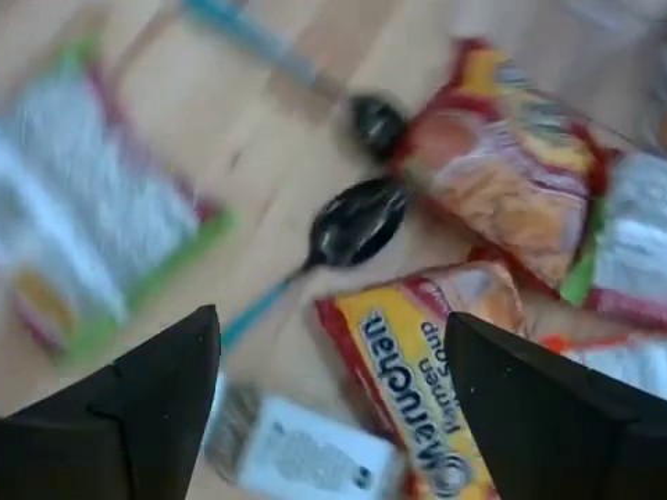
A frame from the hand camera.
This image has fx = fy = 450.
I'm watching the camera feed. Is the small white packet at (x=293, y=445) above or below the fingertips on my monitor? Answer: below
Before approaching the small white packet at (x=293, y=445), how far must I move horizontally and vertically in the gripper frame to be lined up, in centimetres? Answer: left 1.1 centimetres, down 9.6 centimetres
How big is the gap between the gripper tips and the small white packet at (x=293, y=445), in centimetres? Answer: 11.5 centimetres
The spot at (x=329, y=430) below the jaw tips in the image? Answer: yes
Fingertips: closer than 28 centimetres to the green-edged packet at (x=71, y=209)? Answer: yes
